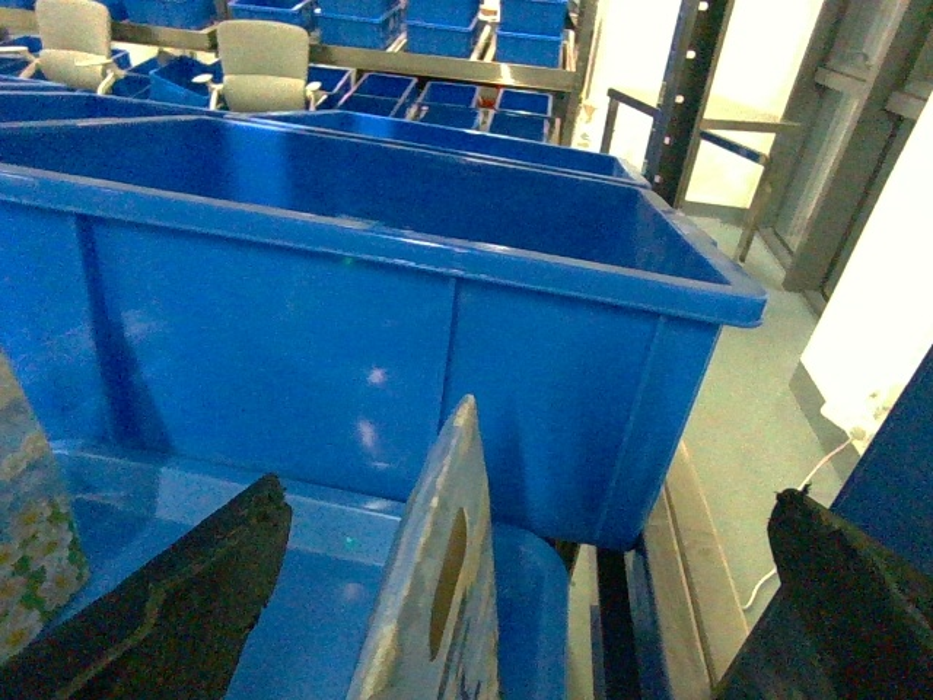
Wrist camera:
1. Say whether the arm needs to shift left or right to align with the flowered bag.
Left
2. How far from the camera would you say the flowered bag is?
10.6 inches
